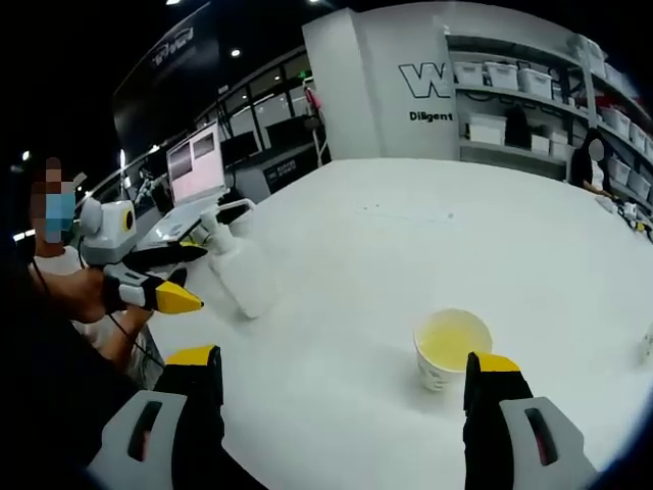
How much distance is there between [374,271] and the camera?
0.385m

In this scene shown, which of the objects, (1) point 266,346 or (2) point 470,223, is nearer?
(1) point 266,346

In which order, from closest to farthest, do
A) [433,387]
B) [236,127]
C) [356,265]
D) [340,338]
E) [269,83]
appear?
[433,387]
[340,338]
[356,265]
[269,83]
[236,127]

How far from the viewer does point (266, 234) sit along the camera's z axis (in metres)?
0.598

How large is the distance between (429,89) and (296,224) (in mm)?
2551

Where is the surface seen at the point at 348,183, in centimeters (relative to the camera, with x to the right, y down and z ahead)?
(4.5, -27.8, 82.5)

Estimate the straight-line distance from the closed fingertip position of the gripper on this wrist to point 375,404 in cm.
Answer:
14.1

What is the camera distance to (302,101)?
300.6cm

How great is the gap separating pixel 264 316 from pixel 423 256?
31.0 cm

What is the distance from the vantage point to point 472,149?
6.170 ft

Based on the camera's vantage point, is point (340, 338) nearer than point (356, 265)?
Yes

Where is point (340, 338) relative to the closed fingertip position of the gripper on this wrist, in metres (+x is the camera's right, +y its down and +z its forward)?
(-0.007, 0.064, 0.159)

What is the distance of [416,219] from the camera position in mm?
499

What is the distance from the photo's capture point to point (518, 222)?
0.404 m

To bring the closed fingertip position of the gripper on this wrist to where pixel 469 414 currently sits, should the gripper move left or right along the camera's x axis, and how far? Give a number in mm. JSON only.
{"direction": "right", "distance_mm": 43}

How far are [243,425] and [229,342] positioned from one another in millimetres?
150

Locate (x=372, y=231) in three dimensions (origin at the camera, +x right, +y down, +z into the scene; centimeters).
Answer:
(8.3, -5.1, 49.5)

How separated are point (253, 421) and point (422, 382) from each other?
214 mm

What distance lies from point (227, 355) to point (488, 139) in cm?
242.3

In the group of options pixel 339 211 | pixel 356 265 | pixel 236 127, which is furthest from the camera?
pixel 236 127

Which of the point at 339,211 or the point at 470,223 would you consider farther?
the point at 339,211

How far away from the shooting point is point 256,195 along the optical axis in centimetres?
236.8

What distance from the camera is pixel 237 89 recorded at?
324.3cm

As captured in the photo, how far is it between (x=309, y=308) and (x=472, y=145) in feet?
7.249

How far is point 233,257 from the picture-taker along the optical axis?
0.285 metres

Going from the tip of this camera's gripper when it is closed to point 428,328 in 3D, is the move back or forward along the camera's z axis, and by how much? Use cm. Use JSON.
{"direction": "forward", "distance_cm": 5.7}

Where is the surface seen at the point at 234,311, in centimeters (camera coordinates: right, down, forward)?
(-19.5, 11.1, 36.6)
